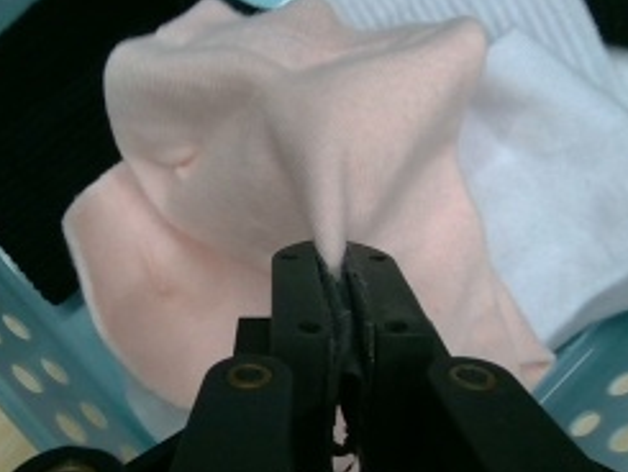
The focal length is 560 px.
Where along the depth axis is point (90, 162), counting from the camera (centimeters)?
15.9 centimeters
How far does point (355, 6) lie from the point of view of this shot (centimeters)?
16.4 centimeters
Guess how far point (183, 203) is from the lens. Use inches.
5.4 inches
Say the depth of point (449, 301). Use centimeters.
11.9 centimeters
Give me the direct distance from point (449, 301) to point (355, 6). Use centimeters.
9.3 centimeters
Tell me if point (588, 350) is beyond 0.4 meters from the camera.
no
